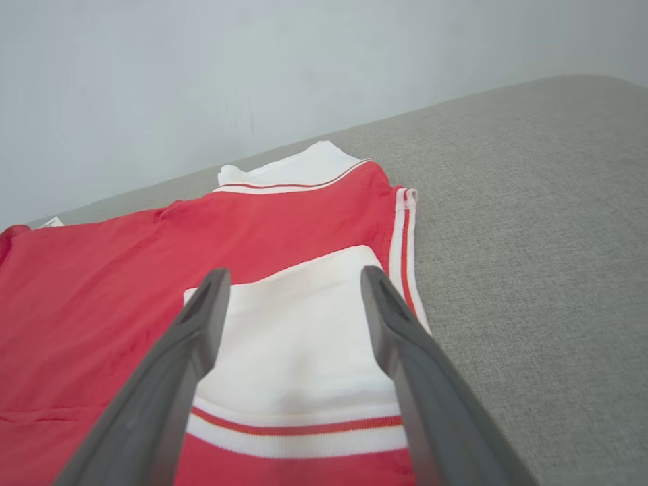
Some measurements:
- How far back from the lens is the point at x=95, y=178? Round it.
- Around 65 centimetres.
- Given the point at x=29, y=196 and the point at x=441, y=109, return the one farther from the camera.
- My answer is the point at x=29, y=196.
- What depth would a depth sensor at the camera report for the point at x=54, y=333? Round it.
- It's roughly 23 centimetres from the lens.
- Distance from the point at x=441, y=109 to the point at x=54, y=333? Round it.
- Around 44 centimetres.
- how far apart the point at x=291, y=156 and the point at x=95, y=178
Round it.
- Around 51 centimetres, point to point.
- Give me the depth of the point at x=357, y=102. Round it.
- 58 centimetres, roughly.
